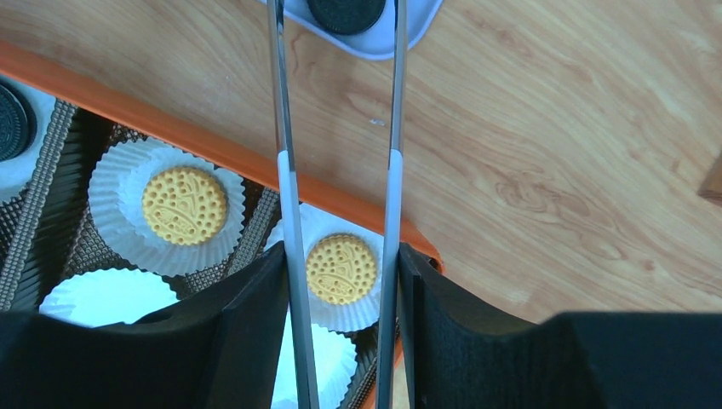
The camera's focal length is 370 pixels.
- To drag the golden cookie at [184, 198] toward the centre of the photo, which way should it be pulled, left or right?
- Right
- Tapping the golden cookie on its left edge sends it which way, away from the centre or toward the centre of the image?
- Toward the centre
